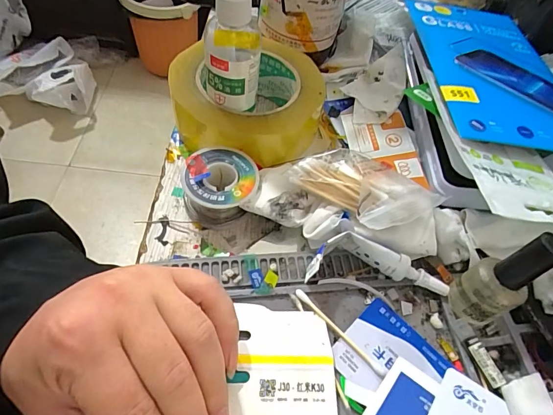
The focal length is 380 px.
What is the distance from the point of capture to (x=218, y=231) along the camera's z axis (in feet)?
0.92

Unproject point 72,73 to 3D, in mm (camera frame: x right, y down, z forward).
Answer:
(-657, -432, 1232)

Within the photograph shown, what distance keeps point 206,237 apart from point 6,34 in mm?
1513

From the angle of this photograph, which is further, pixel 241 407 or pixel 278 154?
pixel 278 154

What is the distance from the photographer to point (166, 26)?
4.254ft

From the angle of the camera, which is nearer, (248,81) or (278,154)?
(248,81)

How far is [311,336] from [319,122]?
0.625 feet

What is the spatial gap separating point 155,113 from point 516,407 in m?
1.34

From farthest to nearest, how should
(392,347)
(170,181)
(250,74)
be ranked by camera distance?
(170,181) → (250,74) → (392,347)

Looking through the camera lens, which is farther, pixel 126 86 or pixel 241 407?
pixel 126 86

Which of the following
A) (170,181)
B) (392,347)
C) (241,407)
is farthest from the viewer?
(170,181)

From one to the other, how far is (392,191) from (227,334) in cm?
13.7

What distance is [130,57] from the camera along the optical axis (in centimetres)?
151.3

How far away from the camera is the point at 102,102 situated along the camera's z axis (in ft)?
4.46

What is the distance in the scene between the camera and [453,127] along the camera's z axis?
0.27 m

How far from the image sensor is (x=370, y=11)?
0.44 m

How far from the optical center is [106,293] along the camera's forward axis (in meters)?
0.17

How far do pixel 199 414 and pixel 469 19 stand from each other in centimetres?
41.3

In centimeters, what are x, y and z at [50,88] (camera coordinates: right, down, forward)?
(-70.9, -37.4, 120.3)

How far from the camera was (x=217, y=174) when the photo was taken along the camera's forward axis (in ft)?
0.91

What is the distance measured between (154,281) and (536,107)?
0.30m

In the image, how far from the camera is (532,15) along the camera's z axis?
0.38m

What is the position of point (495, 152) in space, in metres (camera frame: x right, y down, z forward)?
(0.150, -0.038, 0.262)
